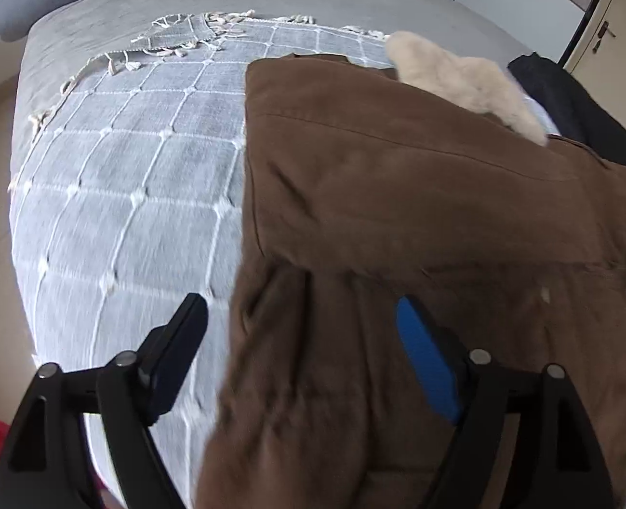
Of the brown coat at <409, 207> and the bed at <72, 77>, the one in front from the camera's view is the brown coat.
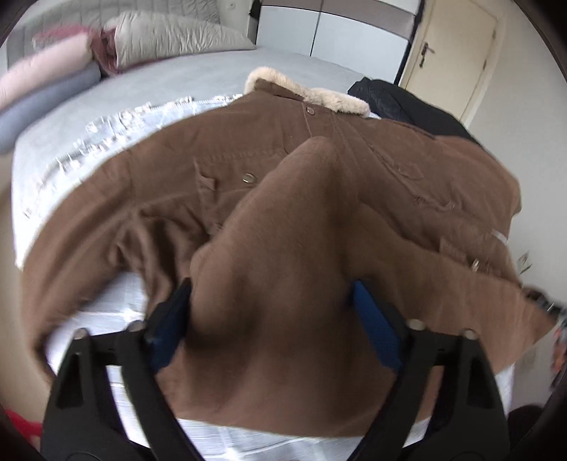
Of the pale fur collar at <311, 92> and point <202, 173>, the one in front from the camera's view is point <202, 173>.
